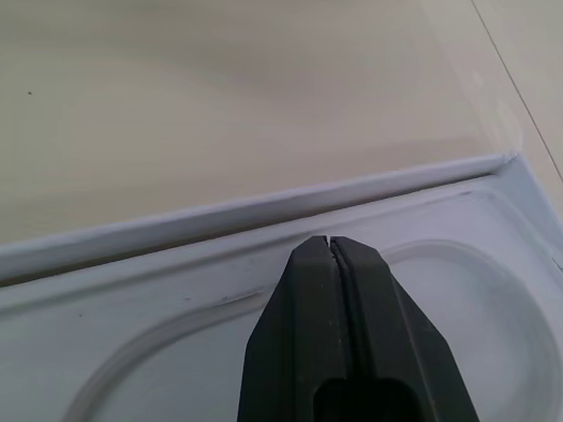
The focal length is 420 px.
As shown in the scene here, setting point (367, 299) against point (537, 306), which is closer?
point (367, 299)

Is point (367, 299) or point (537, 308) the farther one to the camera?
point (537, 308)

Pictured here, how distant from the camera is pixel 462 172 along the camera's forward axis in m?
0.137

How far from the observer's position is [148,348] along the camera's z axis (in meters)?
0.083

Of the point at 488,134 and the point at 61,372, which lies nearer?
the point at 61,372

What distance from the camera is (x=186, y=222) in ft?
0.299

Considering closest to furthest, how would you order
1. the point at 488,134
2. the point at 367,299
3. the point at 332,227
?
the point at 367,299, the point at 332,227, the point at 488,134

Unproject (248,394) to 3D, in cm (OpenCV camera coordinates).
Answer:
(-0.5, 2.6, 6.0)

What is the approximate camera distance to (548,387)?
0.109 metres

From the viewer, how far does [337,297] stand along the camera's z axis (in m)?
0.069

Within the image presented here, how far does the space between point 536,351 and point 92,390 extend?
0.113 meters

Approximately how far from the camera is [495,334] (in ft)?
0.383

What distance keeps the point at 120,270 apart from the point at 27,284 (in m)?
0.017

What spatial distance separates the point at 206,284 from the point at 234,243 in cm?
1.1

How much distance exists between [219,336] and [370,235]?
0.161 feet

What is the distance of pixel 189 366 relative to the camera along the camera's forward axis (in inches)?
3.33

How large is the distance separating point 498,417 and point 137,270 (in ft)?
0.305

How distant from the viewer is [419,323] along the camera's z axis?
0.067 meters

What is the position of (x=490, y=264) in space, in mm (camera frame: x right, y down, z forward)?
(64, 16, 127)

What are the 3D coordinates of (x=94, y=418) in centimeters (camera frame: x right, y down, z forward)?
(-3.4, 3.8, 7.6)

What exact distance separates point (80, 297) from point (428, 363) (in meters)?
0.064

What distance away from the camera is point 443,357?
0.207ft

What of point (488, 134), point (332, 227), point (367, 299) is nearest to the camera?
point (367, 299)
